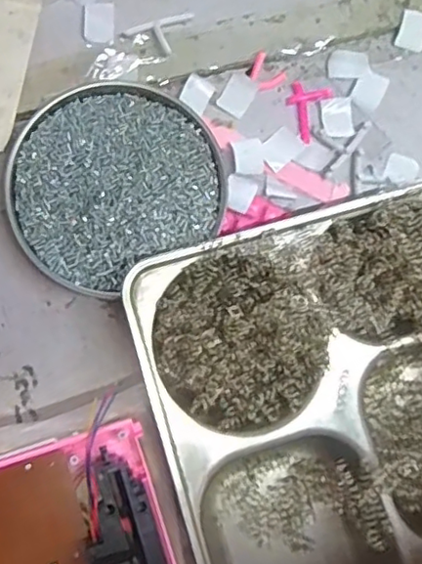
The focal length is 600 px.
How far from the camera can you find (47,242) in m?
0.365

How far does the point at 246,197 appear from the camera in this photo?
0.391 m

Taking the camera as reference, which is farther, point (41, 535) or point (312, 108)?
point (312, 108)

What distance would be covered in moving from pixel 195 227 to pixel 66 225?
8.2 cm

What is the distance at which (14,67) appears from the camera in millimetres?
371

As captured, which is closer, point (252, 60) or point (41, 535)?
point (41, 535)

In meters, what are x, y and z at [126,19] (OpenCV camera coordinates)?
(-0.058, -0.182, 0.385)

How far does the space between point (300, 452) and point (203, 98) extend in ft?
0.757

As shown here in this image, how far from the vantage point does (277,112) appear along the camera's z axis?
41.0 centimetres

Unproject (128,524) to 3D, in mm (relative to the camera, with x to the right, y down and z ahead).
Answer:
(-45, 123, 330)

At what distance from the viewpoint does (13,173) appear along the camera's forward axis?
0.357m

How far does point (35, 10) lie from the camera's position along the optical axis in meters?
0.377

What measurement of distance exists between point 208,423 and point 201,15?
0.266 metres

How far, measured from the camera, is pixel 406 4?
16.80 inches

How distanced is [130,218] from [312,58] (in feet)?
0.564

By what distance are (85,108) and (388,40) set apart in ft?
0.723

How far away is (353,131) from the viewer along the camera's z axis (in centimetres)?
41.2

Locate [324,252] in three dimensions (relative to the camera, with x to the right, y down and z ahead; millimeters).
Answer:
(64, -20, 363)

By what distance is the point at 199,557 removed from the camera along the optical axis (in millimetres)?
354

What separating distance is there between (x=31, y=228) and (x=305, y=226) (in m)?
0.167
